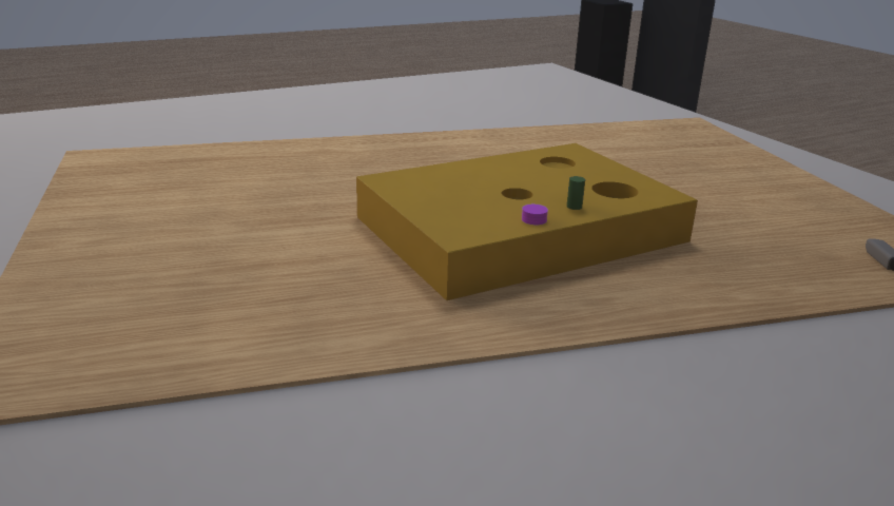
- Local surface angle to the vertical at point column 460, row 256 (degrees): 1
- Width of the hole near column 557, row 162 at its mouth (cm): 2.7
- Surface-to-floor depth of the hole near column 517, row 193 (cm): 0.7
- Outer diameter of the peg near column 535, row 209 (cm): 1.6
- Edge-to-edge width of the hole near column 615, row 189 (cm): 3.1
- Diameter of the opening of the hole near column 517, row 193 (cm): 2.1
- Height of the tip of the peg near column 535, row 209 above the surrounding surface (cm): 0.7
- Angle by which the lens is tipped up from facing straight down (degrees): 64
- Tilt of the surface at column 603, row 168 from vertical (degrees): 90
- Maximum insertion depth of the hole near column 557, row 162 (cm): 0.5
